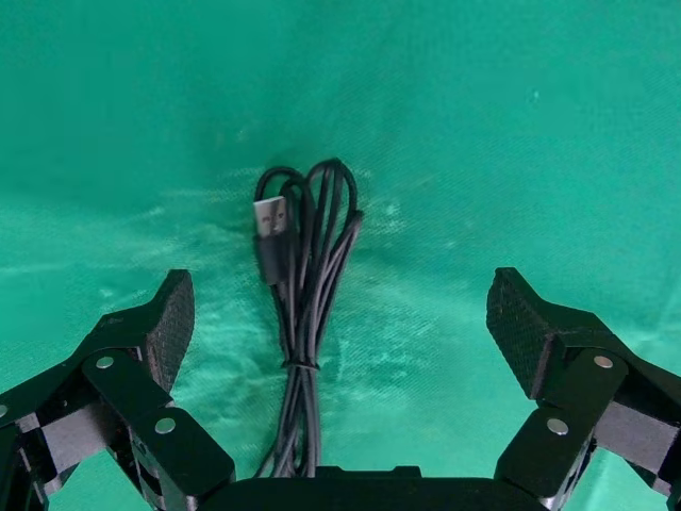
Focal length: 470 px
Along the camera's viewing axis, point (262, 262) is 17 centimetres out.
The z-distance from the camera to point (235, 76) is 16 centimetres.
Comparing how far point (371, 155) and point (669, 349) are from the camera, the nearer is point (371, 155).
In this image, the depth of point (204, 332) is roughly 17 centimetres.
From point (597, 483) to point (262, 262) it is 20 centimetres.
